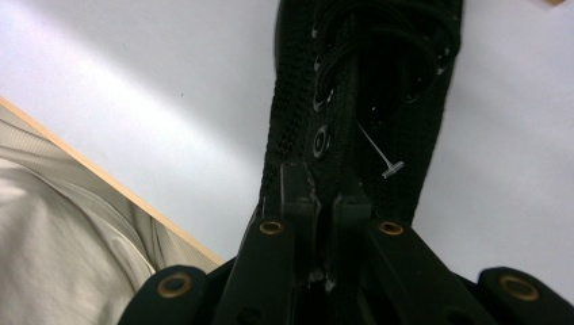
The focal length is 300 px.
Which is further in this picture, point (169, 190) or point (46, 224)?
point (46, 224)

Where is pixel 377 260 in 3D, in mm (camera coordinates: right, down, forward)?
(21, 22, 67)

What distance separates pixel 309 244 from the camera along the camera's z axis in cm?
8.2

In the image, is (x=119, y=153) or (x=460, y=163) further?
(x=119, y=153)

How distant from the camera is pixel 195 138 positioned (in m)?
0.209

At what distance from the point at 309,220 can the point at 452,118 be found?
14.9 cm

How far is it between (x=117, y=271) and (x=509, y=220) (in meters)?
0.333

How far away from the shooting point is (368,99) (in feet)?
0.468

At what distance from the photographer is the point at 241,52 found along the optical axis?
20.0 cm

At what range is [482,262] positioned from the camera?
0.623 feet

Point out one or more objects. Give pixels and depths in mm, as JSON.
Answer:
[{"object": "shoe", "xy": [366, 81], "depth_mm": 138}]

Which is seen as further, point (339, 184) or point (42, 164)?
point (42, 164)

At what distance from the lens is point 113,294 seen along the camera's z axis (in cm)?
28.1

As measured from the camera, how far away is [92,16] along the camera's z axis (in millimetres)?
212

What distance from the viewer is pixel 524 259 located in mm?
186

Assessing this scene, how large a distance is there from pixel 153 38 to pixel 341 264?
204 mm

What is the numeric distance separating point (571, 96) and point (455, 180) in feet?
0.268

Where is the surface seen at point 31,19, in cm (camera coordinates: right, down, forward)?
(-19.0, -10.6, 21.8)
